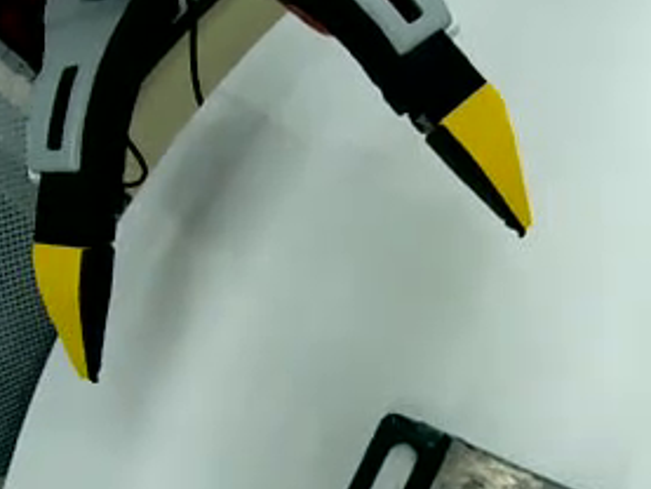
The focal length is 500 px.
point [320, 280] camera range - 22.6 centimetres
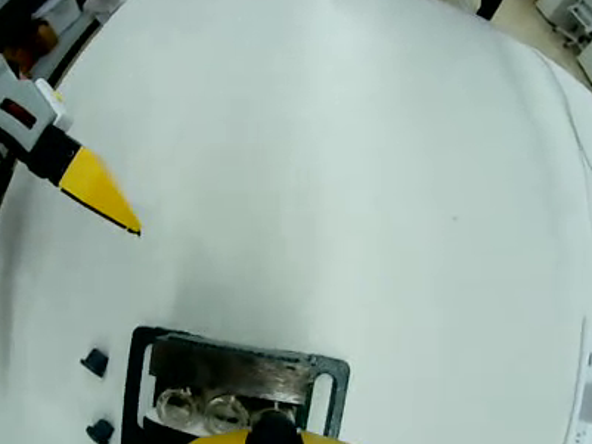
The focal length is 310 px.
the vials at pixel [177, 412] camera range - 11.7 centimetres
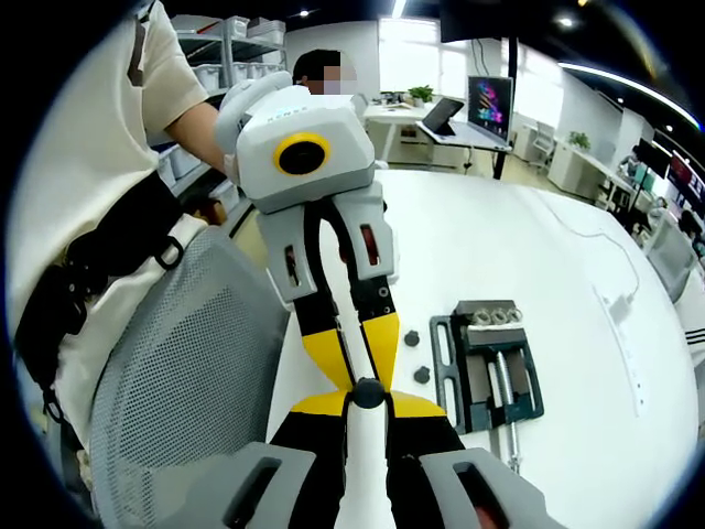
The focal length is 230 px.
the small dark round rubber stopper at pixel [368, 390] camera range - 11.8 centimetres
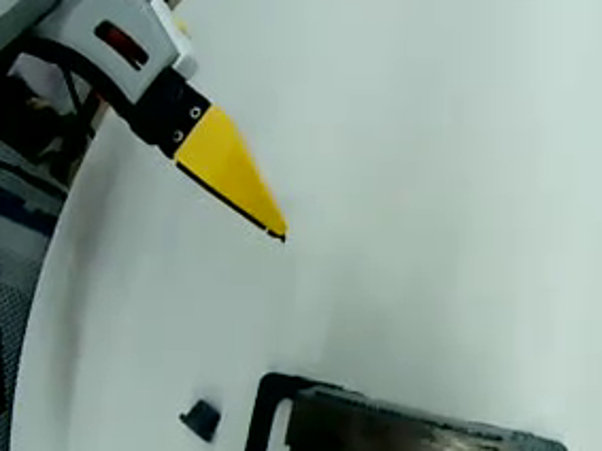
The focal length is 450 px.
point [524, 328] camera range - 17.1 centimetres
